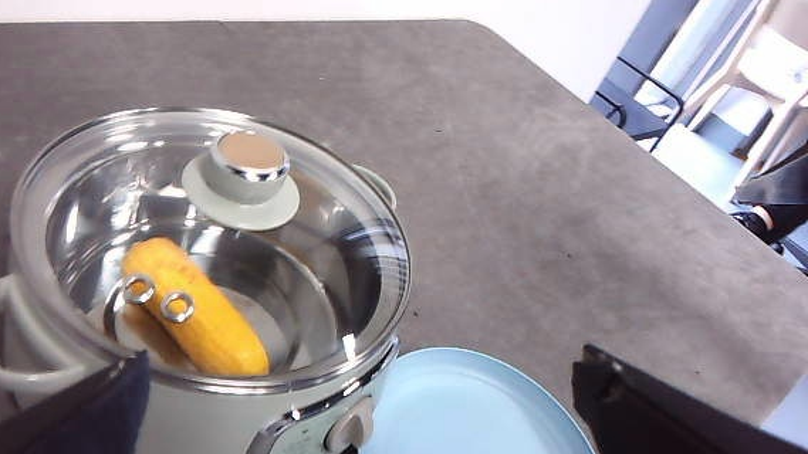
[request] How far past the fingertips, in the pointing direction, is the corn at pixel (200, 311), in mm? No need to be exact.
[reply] 244 millimeters
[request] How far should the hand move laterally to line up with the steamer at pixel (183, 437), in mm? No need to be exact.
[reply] left: 26 millimeters
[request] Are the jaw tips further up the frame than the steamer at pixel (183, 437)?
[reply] yes
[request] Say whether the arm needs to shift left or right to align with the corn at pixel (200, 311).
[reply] left
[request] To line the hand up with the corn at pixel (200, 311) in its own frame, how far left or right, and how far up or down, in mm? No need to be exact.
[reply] left: 101 millimeters / down: 111 millimeters
